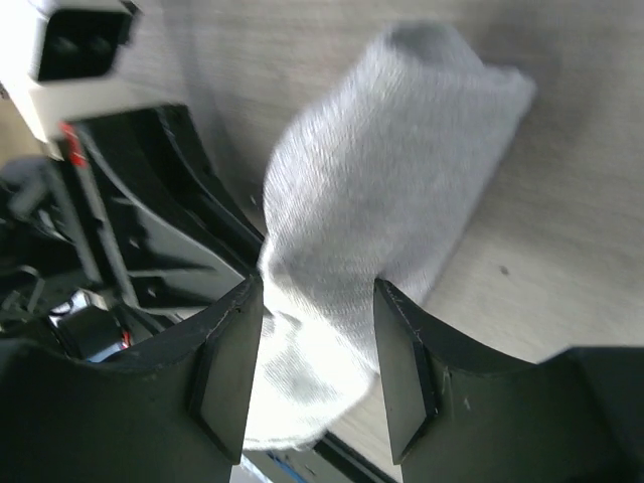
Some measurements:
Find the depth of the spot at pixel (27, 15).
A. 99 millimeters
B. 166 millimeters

B.

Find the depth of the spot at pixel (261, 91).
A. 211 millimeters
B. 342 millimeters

A.

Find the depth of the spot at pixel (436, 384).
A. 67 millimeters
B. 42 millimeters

A.

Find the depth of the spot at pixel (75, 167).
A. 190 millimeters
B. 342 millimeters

A.

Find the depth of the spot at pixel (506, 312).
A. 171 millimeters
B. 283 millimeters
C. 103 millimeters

A.

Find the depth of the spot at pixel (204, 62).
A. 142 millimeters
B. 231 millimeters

B.

